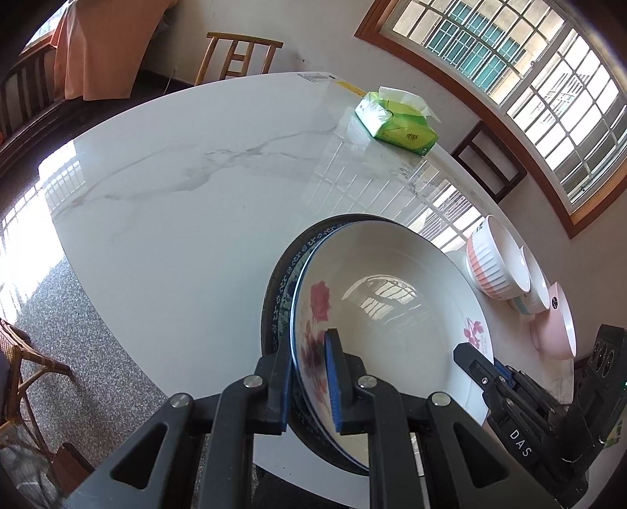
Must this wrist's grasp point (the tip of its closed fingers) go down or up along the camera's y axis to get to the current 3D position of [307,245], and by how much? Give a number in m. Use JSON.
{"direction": "up", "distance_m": 0.050}

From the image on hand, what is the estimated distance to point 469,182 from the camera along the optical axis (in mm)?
454

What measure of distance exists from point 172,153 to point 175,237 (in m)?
0.10

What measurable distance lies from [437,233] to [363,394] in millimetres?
265

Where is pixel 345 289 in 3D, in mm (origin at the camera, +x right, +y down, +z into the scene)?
(23, 12, 152)

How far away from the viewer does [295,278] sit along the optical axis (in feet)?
0.44

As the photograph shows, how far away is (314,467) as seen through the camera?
11.4cm

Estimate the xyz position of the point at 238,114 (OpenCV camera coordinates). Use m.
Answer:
(-0.090, -0.200, 0.251)

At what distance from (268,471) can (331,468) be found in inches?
1.60

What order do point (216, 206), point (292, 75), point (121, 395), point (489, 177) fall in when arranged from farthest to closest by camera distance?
point (489, 177) > point (121, 395) > point (292, 75) > point (216, 206)

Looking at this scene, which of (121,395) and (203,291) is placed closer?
(203,291)

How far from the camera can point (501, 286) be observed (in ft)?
0.69

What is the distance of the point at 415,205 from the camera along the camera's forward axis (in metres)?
0.28

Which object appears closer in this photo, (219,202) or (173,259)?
(173,259)

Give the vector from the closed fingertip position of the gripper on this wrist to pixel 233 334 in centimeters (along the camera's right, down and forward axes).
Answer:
(-4.7, 0.5, 0.9)

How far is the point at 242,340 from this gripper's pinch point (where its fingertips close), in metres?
0.04

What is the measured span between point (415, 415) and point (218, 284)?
135 millimetres

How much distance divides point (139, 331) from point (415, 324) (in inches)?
7.49

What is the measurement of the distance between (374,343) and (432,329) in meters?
0.06

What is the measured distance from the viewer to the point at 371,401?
69 millimetres

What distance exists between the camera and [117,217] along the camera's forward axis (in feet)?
0.46

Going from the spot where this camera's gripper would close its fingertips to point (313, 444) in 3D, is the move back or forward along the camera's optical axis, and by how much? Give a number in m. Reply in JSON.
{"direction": "back", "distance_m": 0.036}

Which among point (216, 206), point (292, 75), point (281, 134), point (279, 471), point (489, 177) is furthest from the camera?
point (489, 177)

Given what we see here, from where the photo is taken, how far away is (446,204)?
1.071 ft

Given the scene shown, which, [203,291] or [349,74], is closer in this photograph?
[203,291]

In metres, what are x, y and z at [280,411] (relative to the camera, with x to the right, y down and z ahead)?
(-0.009, 0.045, 0.067)

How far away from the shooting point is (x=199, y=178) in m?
0.18
